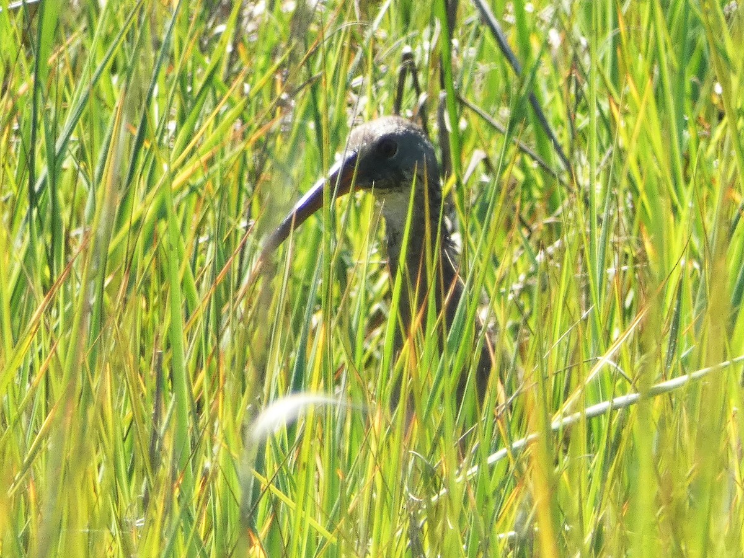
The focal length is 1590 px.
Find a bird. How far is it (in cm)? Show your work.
Location: (391, 185)
Edge pixels: (353, 127), (485, 393)
Apparent size = √((485 - 353)² + (393 - 127)²) = 297 px
Real size ≈ 12.5 cm
Depth = focal length × real size / apparent size = 1590 × 12.5 / 297 = 66.9 cm
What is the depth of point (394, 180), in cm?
67.4
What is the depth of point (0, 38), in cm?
63.8
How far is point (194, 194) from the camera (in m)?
0.633
